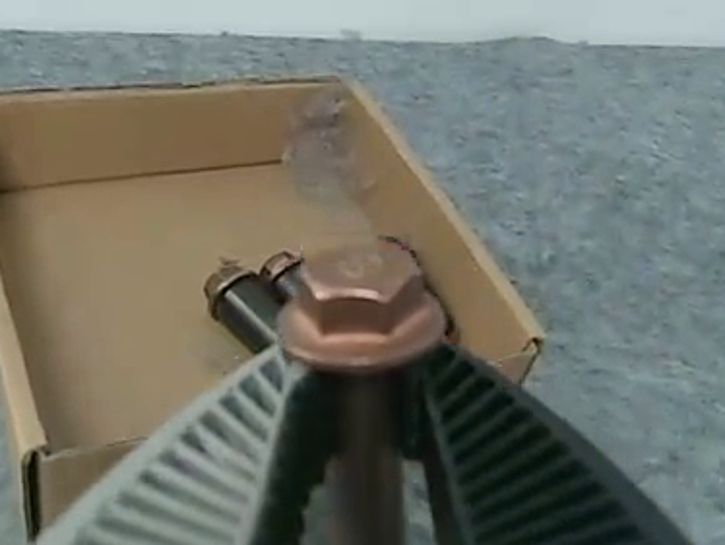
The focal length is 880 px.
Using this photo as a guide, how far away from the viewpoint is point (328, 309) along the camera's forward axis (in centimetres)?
11.7

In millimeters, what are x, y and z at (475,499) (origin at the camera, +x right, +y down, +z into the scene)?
(12, 23, 92)

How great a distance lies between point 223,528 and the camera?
0.089 meters

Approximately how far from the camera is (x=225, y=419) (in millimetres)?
105

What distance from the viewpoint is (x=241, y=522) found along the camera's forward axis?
8.9 cm

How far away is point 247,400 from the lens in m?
0.109

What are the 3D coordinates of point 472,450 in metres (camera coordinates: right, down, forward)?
(0.012, 0.020, 0.099)

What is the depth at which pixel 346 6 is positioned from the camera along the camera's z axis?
1.841 feet

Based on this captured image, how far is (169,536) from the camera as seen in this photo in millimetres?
88

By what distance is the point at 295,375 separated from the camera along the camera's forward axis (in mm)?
113

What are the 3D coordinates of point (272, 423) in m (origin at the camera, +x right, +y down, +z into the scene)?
(-0.010, 0.017, 0.104)

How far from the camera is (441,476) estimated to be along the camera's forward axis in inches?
3.94
